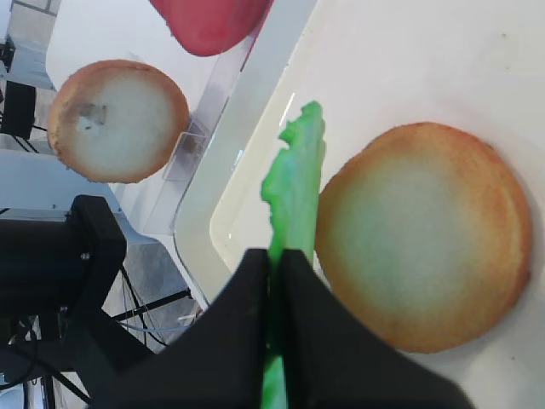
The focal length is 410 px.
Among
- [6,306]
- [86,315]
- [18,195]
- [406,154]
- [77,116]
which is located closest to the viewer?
[406,154]

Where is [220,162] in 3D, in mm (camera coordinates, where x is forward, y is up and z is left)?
(286, 20, 37)

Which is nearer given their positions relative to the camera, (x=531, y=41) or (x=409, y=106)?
(x=531, y=41)

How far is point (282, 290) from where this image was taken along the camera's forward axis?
107 mm

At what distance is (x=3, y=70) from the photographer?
1010 millimetres

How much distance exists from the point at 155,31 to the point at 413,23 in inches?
10.43

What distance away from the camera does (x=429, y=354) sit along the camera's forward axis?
19.1 cm

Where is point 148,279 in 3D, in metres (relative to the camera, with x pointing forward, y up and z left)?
(1.998, -0.423, 0.605)

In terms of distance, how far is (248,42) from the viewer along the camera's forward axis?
0.962 ft

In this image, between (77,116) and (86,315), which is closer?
(77,116)

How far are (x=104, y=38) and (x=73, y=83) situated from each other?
240 mm

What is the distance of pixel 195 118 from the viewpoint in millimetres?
332

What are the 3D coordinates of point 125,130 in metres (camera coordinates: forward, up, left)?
(0.296, 0.043, 0.106)

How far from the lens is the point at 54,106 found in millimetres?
268

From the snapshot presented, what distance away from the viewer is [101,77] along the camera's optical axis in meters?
0.269

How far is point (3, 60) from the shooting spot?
0.988 meters

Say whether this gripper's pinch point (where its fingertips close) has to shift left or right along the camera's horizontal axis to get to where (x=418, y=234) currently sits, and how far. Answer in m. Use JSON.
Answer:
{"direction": "right", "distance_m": 0.063}

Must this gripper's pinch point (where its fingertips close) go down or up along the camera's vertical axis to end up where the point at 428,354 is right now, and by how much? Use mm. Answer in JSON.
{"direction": "down", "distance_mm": 49}

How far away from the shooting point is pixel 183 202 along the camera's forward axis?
29.0 centimetres

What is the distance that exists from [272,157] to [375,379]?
216 mm

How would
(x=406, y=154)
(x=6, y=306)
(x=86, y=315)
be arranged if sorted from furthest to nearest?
(x=86, y=315)
(x=6, y=306)
(x=406, y=154)

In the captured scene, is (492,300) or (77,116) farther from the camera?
(77,116)

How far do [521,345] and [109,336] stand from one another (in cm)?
38.0

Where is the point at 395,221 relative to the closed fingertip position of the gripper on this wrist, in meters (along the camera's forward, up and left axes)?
(0.068, 0.012, -0.056)

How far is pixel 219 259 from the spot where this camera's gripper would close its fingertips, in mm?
176

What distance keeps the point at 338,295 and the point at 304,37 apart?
0.509ft

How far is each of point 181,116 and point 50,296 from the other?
9.68 inches
